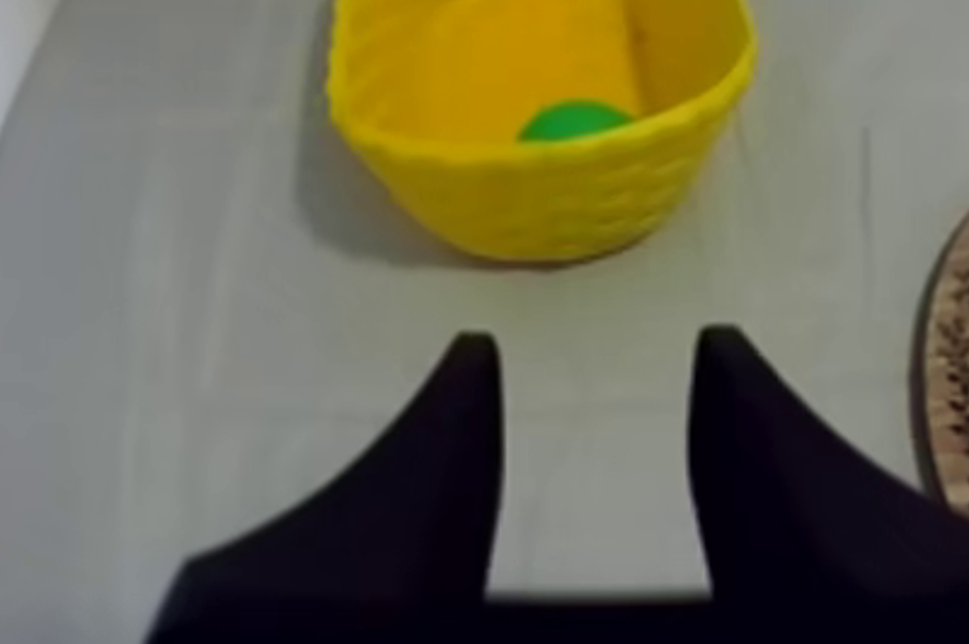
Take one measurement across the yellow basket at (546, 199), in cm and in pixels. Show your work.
Real size ≈ 19.8 cm
Edges: (330, 44), (757, 44)
Size in pixels = 757 − 330 = 427 px
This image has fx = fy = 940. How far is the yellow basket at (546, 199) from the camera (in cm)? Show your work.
Distance from the camera = focal length × real size / size in pixels = 940 × 19.8 / 427 = 43.6 cm
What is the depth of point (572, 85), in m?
0.548
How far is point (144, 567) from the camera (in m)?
0.394
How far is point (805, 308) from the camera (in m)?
0.466
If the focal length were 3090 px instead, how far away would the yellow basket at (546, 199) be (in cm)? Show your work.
Distance from the camera = focal length × real size / size in pixels = 3090 × 19.8 / 427 = 143.3 cm
